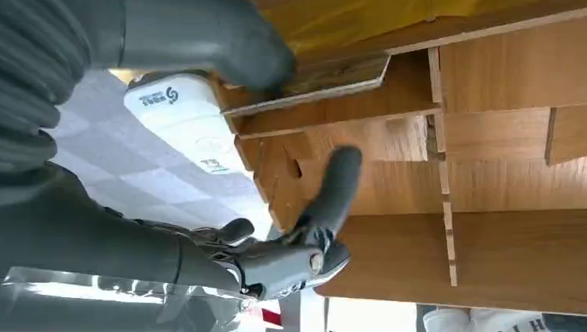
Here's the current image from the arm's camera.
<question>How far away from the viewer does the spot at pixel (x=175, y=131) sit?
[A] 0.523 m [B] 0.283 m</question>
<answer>B</answer>
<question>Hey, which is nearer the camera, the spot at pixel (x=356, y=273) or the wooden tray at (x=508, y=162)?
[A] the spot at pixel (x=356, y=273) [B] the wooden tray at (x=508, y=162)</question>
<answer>B</answer>
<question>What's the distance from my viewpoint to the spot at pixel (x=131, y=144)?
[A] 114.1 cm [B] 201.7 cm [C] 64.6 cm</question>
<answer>B</answer>
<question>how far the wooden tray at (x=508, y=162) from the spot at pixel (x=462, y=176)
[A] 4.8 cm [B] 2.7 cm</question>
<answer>B</answer>
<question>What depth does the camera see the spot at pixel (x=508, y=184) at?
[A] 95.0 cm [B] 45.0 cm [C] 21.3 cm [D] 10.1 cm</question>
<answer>C</answer>
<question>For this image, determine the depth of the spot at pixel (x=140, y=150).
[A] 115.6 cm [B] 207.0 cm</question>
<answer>B</answer>
